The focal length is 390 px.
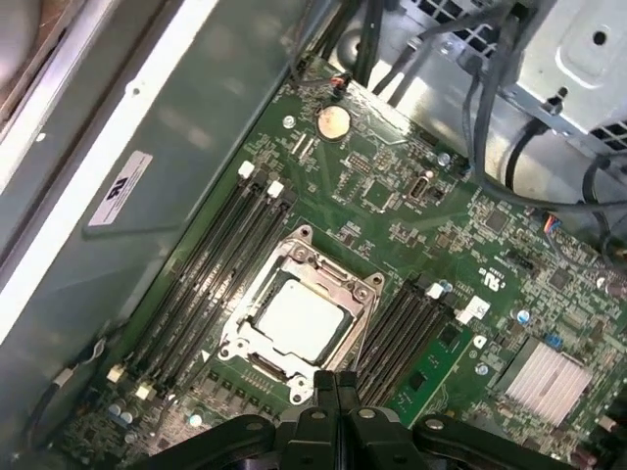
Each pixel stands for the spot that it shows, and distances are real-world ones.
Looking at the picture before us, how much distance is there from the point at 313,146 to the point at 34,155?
0.556 feet

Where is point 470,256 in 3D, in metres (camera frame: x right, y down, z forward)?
(0.104, 0.011, 0.252)

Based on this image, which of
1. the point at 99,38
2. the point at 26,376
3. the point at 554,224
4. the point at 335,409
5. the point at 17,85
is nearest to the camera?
the point at 99,38

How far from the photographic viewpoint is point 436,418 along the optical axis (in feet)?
0.36

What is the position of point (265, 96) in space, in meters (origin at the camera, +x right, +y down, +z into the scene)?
(-0.028, -0.086, 0.233)

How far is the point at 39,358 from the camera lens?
0.540ft

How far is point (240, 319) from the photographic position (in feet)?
0.81

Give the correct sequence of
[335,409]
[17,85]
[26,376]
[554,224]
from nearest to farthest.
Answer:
[335,409] → [26,376] → [554,224] → [17,85]

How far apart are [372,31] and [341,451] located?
23.8cm

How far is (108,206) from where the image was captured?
0.437 feet

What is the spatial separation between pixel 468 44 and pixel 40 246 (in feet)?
0.86

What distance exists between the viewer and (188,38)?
9.5 cm

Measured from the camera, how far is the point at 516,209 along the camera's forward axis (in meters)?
0.25

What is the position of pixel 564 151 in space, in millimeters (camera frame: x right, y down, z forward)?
(174, -60, 263)

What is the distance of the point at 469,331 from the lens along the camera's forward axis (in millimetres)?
227

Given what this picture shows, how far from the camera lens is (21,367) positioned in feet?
0.50

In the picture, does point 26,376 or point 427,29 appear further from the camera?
point 427,29

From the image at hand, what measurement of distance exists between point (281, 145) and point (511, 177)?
0.494 feet

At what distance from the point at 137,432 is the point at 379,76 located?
0.933 ft

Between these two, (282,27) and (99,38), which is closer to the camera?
(99,38)

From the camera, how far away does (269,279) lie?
0.25m

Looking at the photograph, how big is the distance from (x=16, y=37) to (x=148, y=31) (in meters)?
0.23

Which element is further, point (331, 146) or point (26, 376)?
point (331, 146)
